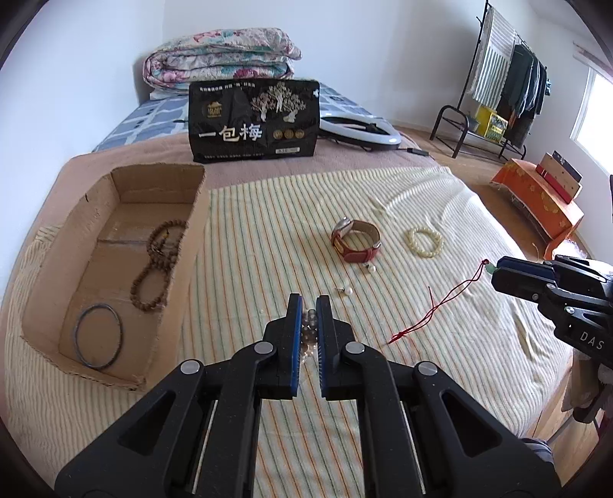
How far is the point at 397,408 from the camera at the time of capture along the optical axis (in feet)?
0.164

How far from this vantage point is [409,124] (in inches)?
71.48

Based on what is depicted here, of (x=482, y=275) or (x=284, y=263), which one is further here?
(x=482, y=275)

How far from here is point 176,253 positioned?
235 millimetres

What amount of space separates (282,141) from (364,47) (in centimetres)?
155.4

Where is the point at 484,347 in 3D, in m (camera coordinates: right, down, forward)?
(0.211, 0.127, 0.202)

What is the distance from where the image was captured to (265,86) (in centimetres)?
33.7

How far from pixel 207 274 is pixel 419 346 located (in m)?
0.232

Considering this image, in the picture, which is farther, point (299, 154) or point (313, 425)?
point (299, 154)

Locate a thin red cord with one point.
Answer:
(447, 299)

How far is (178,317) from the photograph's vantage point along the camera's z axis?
6.71 inches

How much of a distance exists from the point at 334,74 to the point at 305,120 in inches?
55.53

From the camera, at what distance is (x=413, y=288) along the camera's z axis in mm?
254

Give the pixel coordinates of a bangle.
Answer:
(99,336)

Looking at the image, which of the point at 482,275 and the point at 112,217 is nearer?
the point at 112,217

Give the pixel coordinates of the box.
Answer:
(50, 276)

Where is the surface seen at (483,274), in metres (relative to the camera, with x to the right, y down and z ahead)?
(0.267, 0.050, 0.284)

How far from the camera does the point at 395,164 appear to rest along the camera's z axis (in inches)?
18.61

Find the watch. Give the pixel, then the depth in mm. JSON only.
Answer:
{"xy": [356, 241], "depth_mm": 292}

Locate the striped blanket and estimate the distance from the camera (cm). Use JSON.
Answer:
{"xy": [441, 199], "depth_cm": 39.5}

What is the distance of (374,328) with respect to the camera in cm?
21.5

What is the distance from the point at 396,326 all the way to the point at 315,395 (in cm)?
10.8
